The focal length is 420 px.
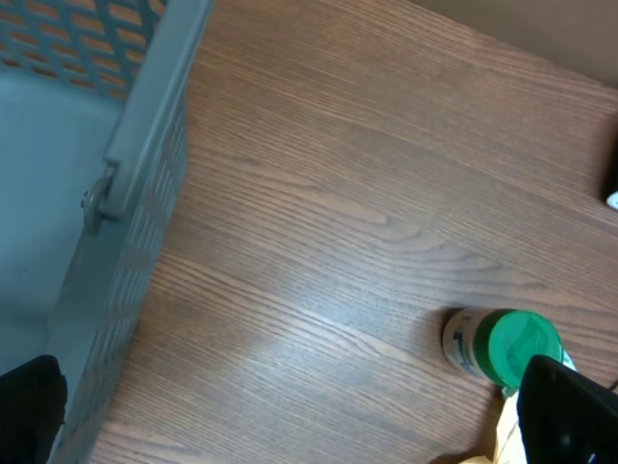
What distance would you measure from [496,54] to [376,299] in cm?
32.3

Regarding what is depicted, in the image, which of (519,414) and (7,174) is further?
(7,174)

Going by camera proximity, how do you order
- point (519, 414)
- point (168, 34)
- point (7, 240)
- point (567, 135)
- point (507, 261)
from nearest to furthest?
point (519, 414) → point (168, 34) → point (7, 240) → point (507, 261) → point (567, 135)

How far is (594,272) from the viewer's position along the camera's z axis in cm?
47.9

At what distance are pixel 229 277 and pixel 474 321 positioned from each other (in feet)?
0.76

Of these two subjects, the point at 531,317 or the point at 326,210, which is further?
the point at 326,210

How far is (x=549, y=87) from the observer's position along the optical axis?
1.677 ft

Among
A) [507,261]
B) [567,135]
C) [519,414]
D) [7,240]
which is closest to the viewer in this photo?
[519,414]

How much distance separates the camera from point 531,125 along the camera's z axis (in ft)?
1.64

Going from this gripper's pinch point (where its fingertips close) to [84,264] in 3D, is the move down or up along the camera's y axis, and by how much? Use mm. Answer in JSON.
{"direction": "up", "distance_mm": 22}

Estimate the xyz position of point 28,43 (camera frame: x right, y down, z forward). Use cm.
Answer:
(-23.0, -15.5, 32.2)

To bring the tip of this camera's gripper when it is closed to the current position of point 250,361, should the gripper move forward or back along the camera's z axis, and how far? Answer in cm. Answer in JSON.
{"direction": "forward", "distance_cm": 31.1}

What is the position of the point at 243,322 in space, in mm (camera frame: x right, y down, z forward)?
(-65, 90, 411)

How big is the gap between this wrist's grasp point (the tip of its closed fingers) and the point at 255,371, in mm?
329

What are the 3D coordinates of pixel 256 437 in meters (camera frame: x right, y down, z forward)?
(-0.050, 0.196, 0.395)

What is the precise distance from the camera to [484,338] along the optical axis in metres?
0.36

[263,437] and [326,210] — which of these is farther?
[326,210]

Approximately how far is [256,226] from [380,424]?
0.758 feet

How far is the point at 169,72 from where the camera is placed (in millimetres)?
148

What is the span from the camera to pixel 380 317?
433 mm

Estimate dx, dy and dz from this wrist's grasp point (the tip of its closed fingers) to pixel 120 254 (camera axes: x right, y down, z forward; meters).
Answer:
(-0.059, -0.026, 0.052)

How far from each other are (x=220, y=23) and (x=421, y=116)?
24.8cm

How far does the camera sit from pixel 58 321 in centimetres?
13.8

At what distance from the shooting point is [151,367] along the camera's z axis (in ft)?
1.28

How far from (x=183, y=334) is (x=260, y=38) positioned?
33.2 cm

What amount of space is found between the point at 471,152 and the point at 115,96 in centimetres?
37.8

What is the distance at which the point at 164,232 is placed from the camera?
1.291ft
